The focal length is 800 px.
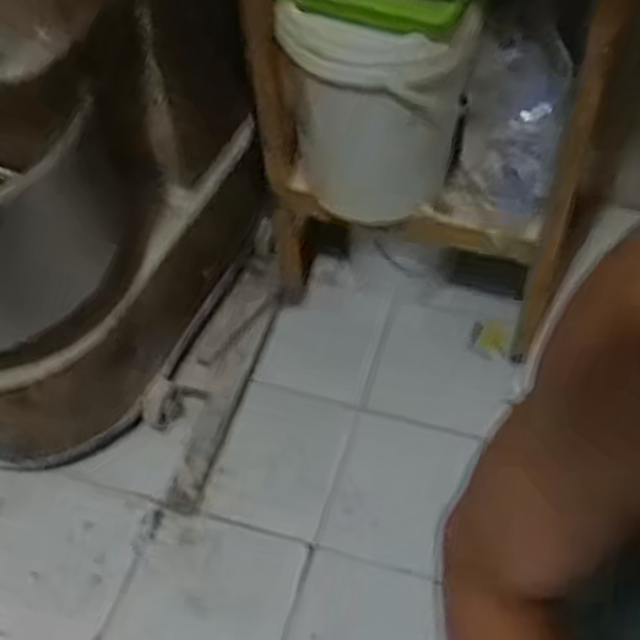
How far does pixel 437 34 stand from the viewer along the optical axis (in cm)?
112.2

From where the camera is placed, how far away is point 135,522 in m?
1.475

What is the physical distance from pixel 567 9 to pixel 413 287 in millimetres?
715

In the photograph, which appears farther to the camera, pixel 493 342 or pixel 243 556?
pixel 493 342

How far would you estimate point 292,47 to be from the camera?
1.147 m

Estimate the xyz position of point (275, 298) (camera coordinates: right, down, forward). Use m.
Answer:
(-0.096, -0.046, 1.736)

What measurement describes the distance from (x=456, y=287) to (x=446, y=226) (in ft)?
1.257

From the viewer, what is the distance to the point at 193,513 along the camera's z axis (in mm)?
1490

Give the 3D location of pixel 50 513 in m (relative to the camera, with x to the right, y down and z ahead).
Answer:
(-0.491, 0.353, 1.479)

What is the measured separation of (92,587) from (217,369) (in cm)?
48.3

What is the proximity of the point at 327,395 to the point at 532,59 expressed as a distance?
2.420 ft

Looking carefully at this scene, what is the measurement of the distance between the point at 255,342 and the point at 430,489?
49.2cm

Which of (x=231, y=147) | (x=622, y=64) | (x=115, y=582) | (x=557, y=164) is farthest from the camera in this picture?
(x=231, y=147)

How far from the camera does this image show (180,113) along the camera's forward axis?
1479 millimetres

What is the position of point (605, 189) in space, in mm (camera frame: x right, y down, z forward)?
(506, -232, 1417)

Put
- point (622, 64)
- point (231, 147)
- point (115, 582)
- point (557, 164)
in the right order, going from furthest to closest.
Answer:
point (231, 147) > point (115, 582) > point (557, 164) > point (622, 64)

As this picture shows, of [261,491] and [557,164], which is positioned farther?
[261,491]

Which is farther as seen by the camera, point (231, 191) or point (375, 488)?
point (231, 191)

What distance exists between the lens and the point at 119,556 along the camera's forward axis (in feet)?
4.762

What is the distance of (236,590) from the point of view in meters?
1.421

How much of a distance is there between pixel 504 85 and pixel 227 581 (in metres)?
0.960

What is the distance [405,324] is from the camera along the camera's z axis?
1678 mm

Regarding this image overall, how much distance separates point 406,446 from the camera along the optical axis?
5.113 ft
